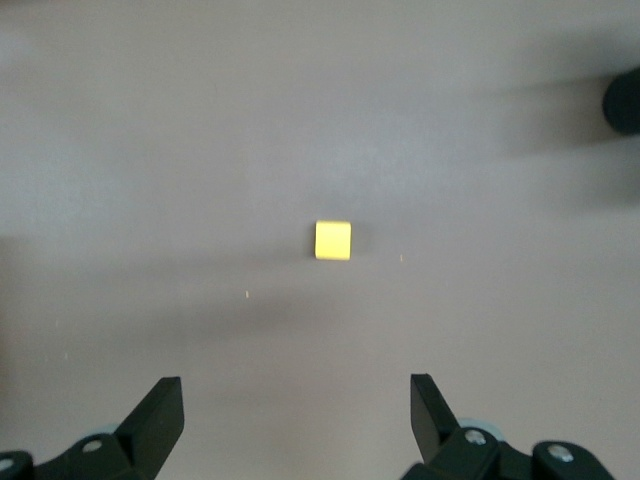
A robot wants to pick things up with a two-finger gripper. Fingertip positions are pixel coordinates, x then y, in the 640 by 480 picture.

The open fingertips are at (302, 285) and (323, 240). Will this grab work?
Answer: No

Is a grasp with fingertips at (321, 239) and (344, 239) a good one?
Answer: No

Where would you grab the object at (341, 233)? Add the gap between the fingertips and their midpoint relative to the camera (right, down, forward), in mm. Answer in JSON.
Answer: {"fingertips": [[309, 239], [355, 239]], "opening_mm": 69, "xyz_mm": [15, -3, 580]}

